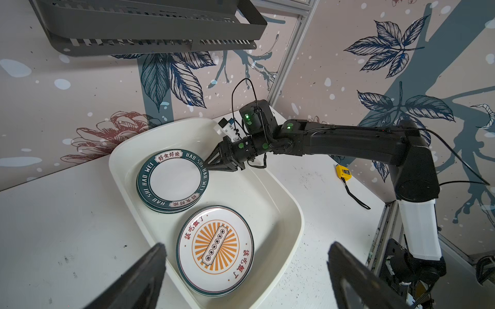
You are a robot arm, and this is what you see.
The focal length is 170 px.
How wide does the inner sunburst plate located at x=215, y=245 measure? I need it in millimetres. Digits only.
179
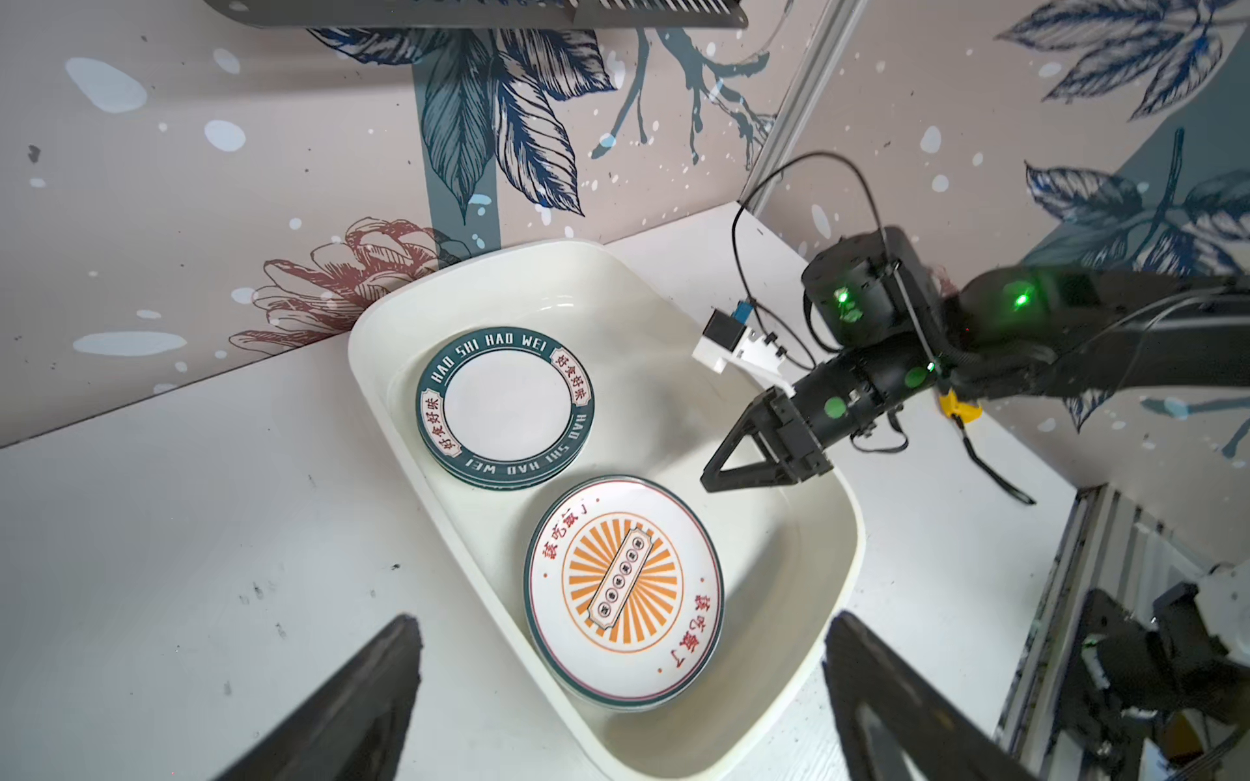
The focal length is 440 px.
How wide does the plate located at x=505, y=397 measure? I need it in millimetres. Digits only.
178
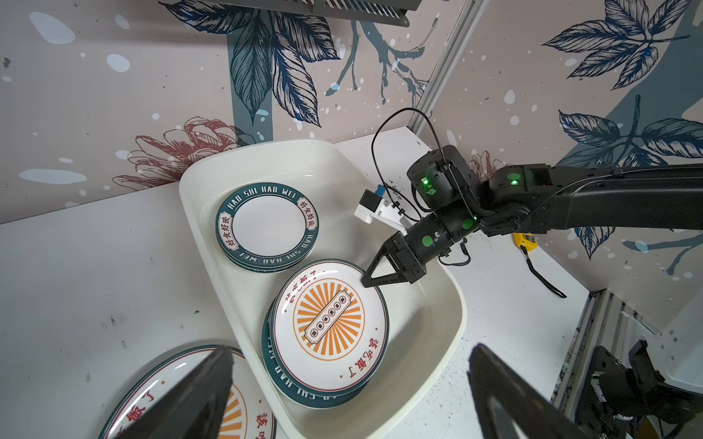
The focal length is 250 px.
How wide does the green-rimmed round white plate located at x=328, y=314 measure? I need it in millimetres. Digits only.
184
